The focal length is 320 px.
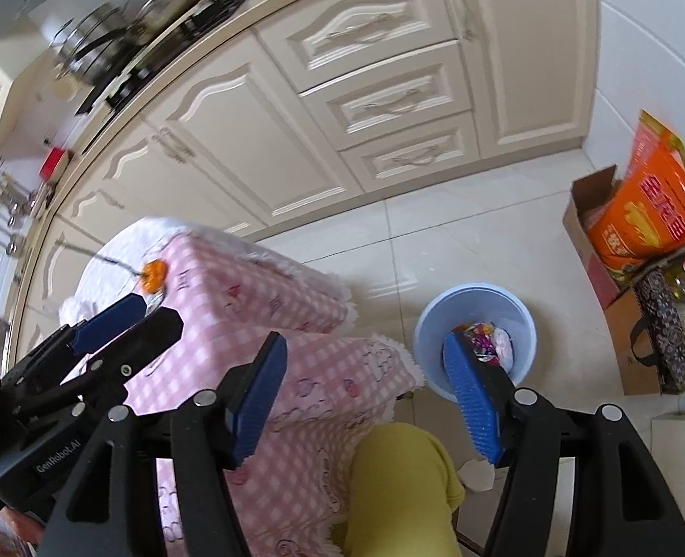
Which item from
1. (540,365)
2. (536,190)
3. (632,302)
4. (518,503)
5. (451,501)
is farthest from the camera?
(536,190)

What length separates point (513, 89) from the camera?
636 mm

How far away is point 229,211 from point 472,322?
0.90 metres

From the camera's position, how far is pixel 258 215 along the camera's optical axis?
3.697 feet

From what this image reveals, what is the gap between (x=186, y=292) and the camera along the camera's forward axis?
280 mm

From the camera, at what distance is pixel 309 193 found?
1031mm

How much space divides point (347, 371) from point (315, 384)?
0.06 meters

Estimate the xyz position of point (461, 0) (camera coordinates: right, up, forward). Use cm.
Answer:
(23.7, 57.7, 42.8)

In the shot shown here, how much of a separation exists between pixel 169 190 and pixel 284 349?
106.4 centimetres

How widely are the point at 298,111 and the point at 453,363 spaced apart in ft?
2.56

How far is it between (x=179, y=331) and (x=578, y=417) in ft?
0.54

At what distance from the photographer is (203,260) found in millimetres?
306

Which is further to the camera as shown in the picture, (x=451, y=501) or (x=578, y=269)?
(x=578, y=269)

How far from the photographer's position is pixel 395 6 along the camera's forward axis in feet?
1.51

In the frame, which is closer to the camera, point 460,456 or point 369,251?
point 460,456

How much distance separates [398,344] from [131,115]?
0.88 meters

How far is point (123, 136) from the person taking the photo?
0.70 metres

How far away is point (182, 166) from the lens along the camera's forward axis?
0.86m

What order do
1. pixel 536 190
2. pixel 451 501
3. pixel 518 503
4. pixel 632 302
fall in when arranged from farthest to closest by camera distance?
pixel 536 190, pixel 632 302, pixel 451 501, pixel 518 503

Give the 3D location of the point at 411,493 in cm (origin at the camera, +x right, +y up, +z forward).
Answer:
(7.3, -25.0, 29.6)

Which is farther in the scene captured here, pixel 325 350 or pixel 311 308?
pixel 311 308

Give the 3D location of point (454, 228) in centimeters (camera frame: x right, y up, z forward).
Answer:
(35.4, 15.7, 95.2)

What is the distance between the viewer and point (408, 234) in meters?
1.02
